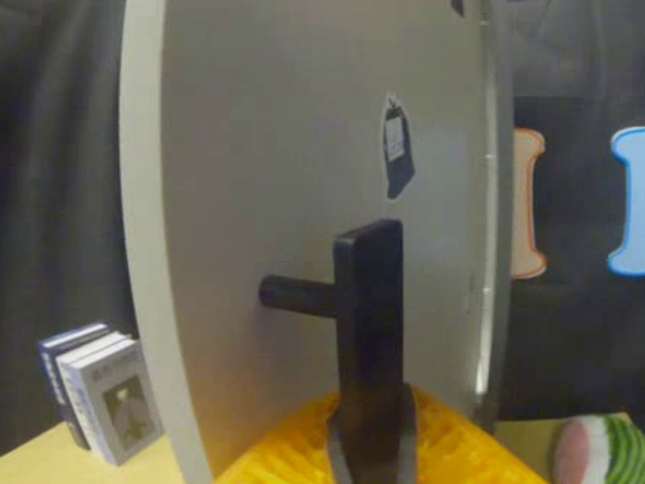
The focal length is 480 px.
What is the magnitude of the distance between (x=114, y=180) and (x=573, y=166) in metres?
0.964

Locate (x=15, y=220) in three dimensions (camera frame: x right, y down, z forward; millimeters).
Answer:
(-639, -32, 858)

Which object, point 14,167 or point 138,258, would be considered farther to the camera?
point 14,167

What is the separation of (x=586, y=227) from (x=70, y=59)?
1.141 m

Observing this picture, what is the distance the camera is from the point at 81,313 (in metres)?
0.996

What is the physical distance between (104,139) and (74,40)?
276 mm

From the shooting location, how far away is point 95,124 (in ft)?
3.251

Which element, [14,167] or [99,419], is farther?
[14,167]

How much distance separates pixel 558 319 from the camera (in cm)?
82.7

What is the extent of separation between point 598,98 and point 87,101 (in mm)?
1055

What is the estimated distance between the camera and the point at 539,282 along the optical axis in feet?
2.725

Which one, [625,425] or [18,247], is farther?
[18,247]

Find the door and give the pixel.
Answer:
(298, 90)

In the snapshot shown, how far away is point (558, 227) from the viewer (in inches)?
31.20

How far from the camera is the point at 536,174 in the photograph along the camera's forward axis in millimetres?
790

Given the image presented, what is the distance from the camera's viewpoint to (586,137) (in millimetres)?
734

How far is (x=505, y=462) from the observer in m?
0.096

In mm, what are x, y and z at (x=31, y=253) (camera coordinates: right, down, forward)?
(-618, 42, 894)
